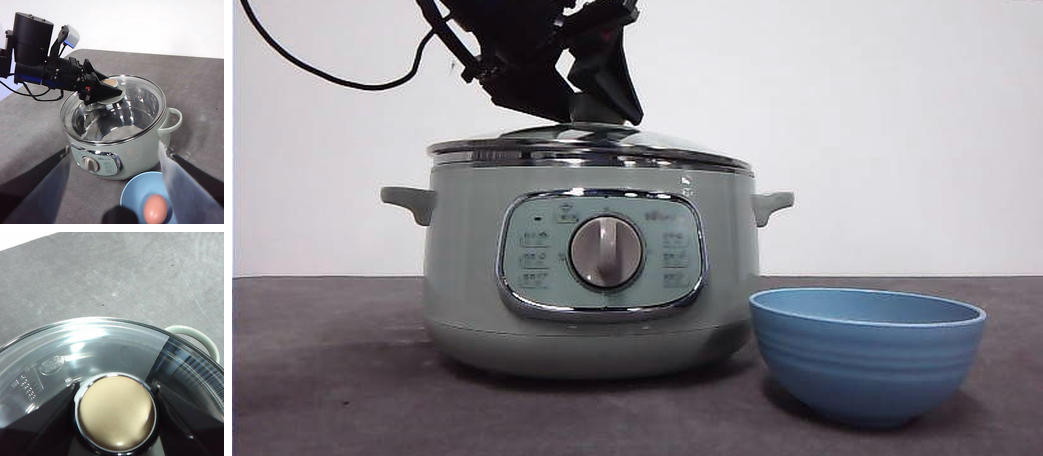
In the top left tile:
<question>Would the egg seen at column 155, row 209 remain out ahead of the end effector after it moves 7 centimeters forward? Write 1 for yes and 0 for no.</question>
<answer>1</answer>
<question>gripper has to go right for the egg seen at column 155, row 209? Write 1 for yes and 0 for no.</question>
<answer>1</answer>
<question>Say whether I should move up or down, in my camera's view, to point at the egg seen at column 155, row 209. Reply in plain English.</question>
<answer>It has to go down to point at the egg seen at column 155, row 209.</answer>
